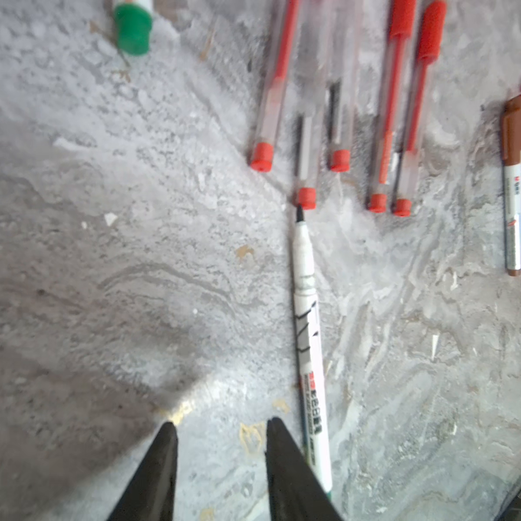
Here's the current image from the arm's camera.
**Question:** Is the green cap at (132, 18) found on the right side of the jaws from the camera's view? True or false?
**Answer:** false

**Question:** the move, not forward, that aims the claw at the marker at (514, 118)?
**Answer:** Adjust 10 in to the right and 3 in up.

**Question:** wrist cam says up or down from the gripper's centerline for the green cap at (132, 18)?
**Answer:** It has to go up to point at the green cap at (132, 18).

**Question:** Along the direction of approach, how far does the marker at (514, 118) lie ahead of the tips?
**Answer:** I'd say 8 in.

